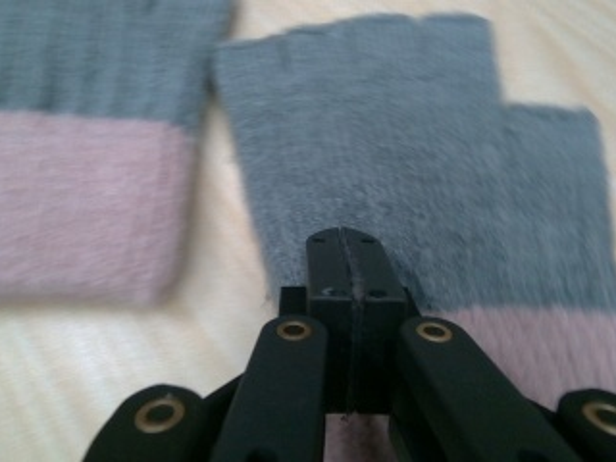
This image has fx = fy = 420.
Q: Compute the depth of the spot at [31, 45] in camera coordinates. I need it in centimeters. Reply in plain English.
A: I'd estimate 16.5 centimetres.
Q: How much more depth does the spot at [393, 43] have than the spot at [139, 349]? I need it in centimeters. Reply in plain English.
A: 5.1 centimetres, approximately.
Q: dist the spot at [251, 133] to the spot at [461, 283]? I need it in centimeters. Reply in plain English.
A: Close to 9.3 centimetres.
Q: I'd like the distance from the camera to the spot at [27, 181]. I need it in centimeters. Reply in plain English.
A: Somewhere near 14.0 centimetres.
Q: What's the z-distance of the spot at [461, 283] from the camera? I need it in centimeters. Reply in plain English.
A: Somewhere near 13.1 centimetres.
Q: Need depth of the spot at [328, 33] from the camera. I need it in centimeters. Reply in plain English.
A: Around 18.6 centimetres.
